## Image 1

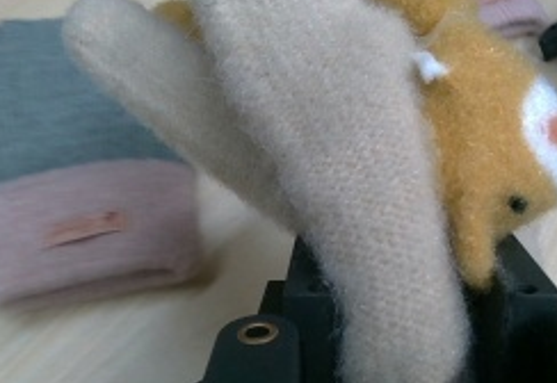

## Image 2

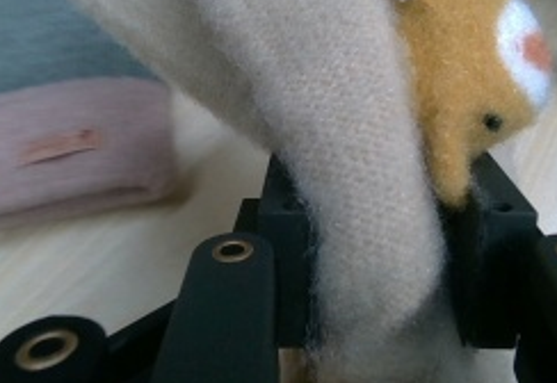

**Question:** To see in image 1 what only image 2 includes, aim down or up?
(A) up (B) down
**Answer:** B

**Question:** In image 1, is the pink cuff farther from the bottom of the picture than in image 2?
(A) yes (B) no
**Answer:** B

